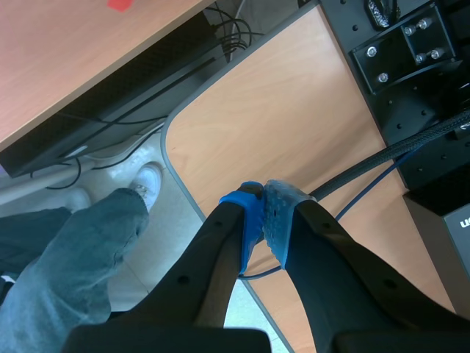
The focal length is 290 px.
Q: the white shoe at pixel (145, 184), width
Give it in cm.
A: 10.1
